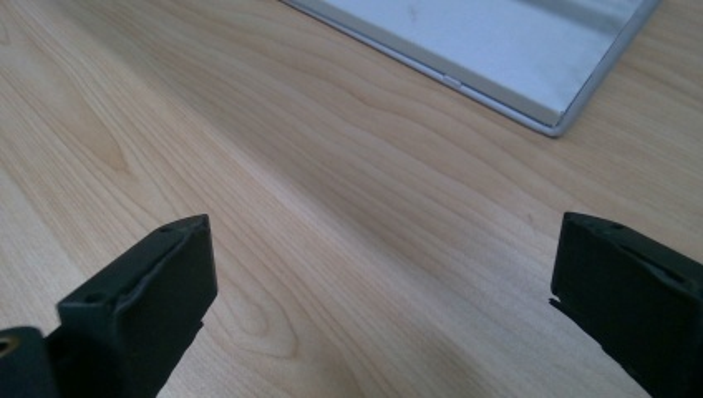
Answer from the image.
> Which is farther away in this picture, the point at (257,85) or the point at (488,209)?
The point at (257,85).
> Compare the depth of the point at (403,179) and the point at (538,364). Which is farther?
The point at (403,179).
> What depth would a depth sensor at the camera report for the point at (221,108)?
Approximately 19.2 cm.
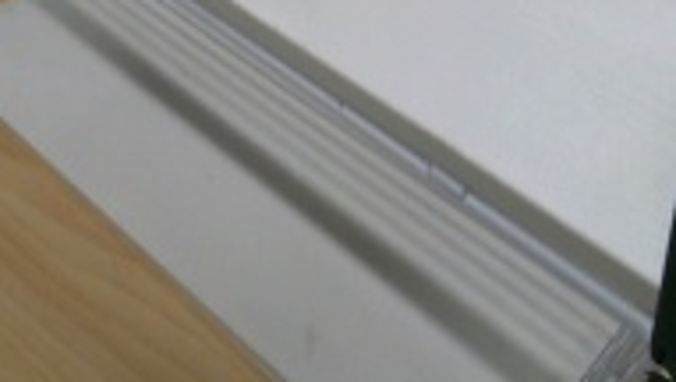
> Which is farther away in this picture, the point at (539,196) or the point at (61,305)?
The point at (61,305).
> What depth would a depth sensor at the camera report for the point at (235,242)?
Approximately 38.8 cm.
